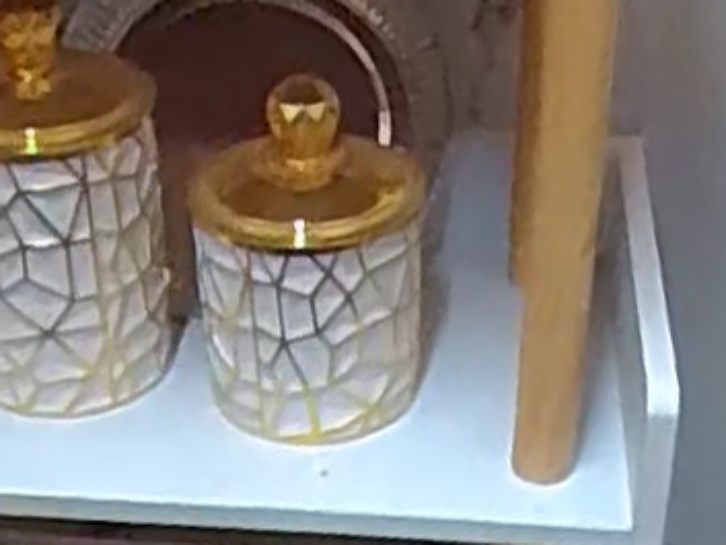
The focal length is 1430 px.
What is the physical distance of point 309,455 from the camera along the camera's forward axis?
65.0 centimetres

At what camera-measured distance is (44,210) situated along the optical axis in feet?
2.07

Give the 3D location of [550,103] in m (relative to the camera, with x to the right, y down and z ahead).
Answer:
(0.076, -0.069, 0.587)

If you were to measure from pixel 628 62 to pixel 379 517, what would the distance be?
435 mm

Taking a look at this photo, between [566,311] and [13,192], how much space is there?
0.25 meters

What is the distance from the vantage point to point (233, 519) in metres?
0.63

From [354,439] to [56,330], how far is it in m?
0.15

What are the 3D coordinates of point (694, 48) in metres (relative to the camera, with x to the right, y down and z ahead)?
(0.209, -0.142, 0.915)

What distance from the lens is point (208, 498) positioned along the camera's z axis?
623 mm

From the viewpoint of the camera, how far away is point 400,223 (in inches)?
24.61

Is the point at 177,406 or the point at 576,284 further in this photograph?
the point at 177,406

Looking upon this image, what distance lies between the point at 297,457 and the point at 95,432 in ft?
0.33

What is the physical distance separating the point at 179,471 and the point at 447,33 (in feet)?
1.08

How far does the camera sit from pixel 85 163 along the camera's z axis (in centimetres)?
62.0

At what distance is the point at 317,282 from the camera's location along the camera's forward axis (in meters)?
0.62

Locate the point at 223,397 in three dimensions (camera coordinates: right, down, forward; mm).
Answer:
(-65, 58, 664)

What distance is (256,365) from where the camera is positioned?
0.64 meters

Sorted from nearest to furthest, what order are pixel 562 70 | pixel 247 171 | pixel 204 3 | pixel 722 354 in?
pixel 562 70 → pixel 247 171 → pixel 204 3 → pixel 722 354

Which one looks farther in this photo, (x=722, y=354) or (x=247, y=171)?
(x=722, y=354)

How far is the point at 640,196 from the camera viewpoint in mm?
721

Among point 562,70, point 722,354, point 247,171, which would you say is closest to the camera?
point 562,70

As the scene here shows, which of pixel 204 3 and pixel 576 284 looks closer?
pixel 576 284

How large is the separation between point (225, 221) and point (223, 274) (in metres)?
0.03
